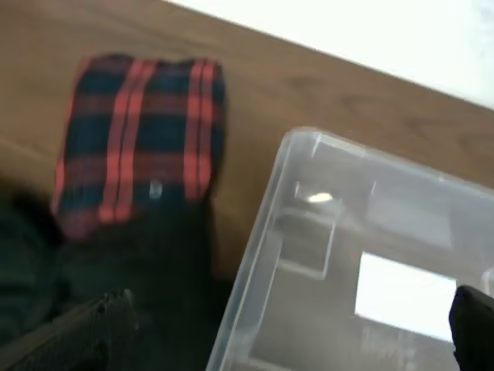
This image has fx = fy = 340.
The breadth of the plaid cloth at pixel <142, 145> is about 16.3 centimeters.
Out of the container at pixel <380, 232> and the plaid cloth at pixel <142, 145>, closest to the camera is the plaid cloth.
